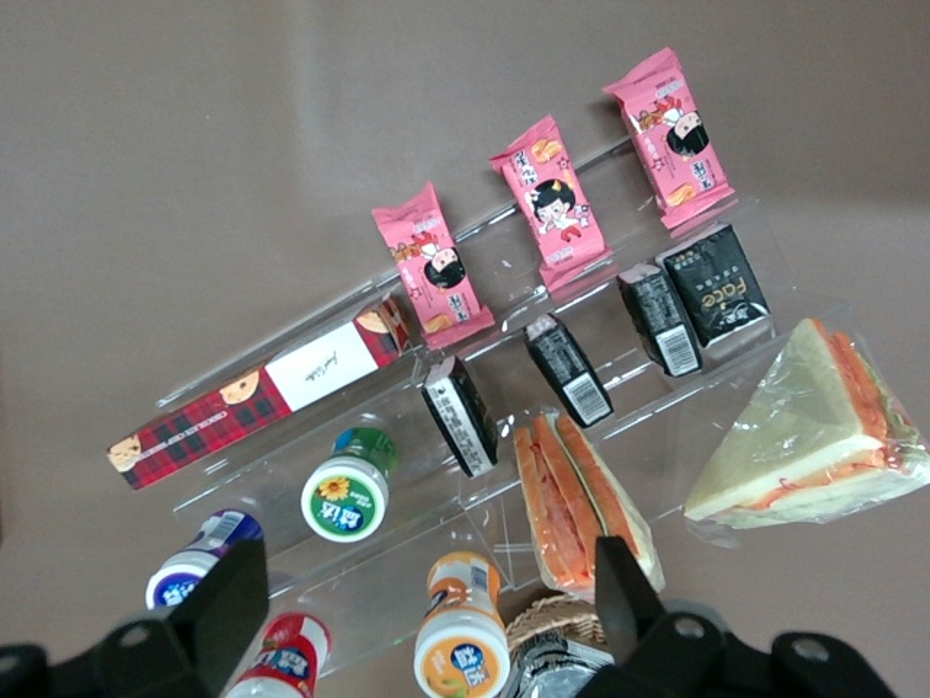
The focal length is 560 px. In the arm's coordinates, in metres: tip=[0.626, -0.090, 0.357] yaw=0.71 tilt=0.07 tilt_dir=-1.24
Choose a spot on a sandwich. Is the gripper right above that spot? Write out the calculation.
Sandwich: pixel (821, 447)
Going straight down, the gripper lands at: (471, 339)
Error right in the picture ~ 0.186 m
Error up in the picture ~ -0.025 m
Picture right, in the arm's axes = (cos(yaw), sin(yaw)) = (cos(0.71), sin(0.71)) = (0.758, 0.652)
Picture up, in the arm's axes = (-sin(yaw), cos(yaw)) = (-0.652, 0.758)
Move = error right * picture right + error up * picture up = 0.186 * (0.758, 0.652) + (-0.025) * (-0.652, 0.758) = (0.157, 0.102) m
New position = tip + move = (0.626, -0.090) + (0.157, 0.102) = (0.783, 0.012) m
Distance to move = sqrt(0.157**2 + 0.102**2) = 0.187 m
Lined up (within 0.02 m)? 0.187 >= 0.02, so no
